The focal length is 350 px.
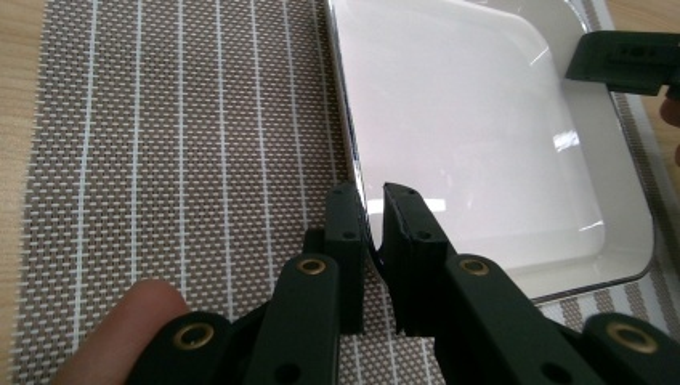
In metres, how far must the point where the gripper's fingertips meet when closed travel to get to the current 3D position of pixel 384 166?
0.026

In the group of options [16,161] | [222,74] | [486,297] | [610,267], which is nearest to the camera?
[486,297]

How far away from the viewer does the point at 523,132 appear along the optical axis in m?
0.175

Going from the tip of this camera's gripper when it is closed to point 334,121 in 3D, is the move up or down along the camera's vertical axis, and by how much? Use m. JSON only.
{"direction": "up", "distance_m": 0.035}

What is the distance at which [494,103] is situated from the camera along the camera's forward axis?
17.3 cm

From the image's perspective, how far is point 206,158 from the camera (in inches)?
4.42

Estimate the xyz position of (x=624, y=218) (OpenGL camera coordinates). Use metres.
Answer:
(0.142, -0.013, -0.172)

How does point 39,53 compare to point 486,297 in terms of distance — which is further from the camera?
point 39,53

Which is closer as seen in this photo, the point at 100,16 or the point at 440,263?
the point at 440,263

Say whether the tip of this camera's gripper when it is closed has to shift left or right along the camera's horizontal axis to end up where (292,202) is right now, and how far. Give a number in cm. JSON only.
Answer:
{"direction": "left", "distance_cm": 2.6}

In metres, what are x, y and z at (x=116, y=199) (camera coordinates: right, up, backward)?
(-0.065, -0.002, -0.100)

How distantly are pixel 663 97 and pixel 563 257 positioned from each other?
6.26 inches

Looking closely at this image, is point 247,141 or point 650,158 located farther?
point 650,158

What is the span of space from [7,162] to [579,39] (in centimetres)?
24.4

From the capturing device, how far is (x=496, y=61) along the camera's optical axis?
18.1 cm

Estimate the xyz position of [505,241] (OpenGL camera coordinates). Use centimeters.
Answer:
(7.1, -2.1, -14.9)

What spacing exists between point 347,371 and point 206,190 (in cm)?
7.3

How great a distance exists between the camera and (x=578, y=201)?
0.575 feet

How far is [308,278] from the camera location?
6.6 centimetres

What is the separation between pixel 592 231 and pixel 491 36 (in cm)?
11.4

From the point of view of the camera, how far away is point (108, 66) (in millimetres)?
109

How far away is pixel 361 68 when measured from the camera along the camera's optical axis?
0.143 meters

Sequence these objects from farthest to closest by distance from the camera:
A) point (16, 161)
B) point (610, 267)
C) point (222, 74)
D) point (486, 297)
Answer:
point (610, 267) → point (222, 74) → point (16, 161) → point (486, 297)

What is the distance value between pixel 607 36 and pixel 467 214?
0.392 feet

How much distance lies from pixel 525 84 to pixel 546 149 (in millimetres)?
37

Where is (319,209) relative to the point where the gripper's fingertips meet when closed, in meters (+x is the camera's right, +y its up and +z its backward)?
(-0.017, 0.002, -0.008)

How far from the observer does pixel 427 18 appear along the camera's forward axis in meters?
0.170
